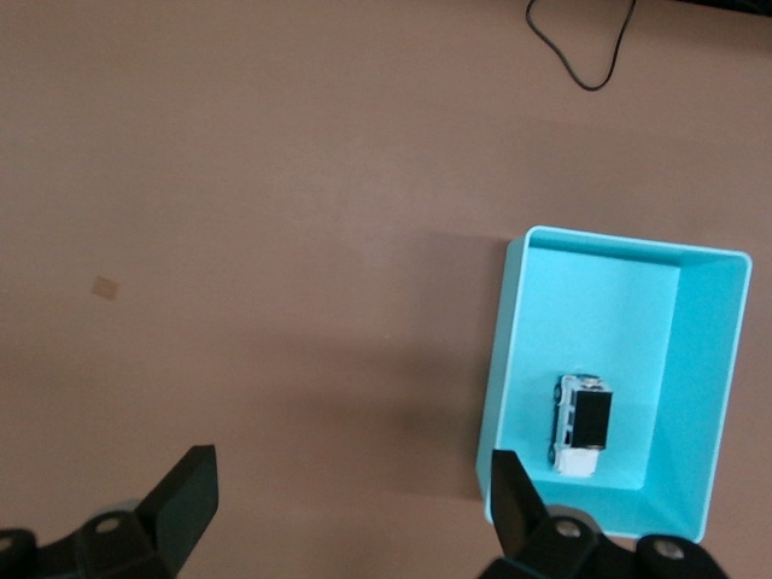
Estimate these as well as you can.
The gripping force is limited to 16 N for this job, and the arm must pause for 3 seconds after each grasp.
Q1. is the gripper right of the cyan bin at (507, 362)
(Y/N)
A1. N.

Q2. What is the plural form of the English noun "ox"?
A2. The plural form of "ox" is "oxen".

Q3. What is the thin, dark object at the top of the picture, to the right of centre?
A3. It is a thin black cable that hangs in a loop.

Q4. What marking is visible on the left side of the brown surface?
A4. A small tan, roughly square patch.

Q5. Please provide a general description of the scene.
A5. The image shows a plain brown surface viewed from above, with a light blue container on the right holding a small toy vehicle. Two black gripper fingers extend into view from the bottom edge, and a thin dark cable loops down from the top.

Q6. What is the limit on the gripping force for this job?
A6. The gripping force is limited to 16 N.

